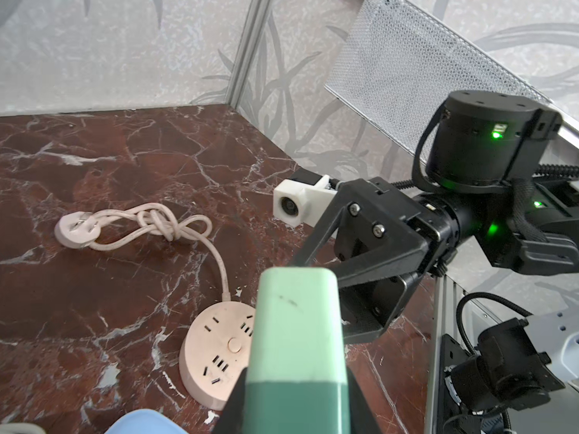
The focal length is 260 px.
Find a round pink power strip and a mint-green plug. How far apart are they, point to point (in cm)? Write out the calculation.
Round pink power strip: pixel (213, 354), depth: about 26.8 cm
Mint-green plug: pixel (296, 354), depth: about 6.9 cm
Offset in the image plane: about 12.5 cm
Depth offset = 26.8 - 6.9 = 19.9 cm
Distance = sqrt(offset in the image plane^2 + depth offset^2) = sqrt(12.5^2 + 19.9^2) = 23.5 cm
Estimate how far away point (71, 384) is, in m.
0.225
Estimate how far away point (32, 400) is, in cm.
20.9
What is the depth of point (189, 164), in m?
0.485
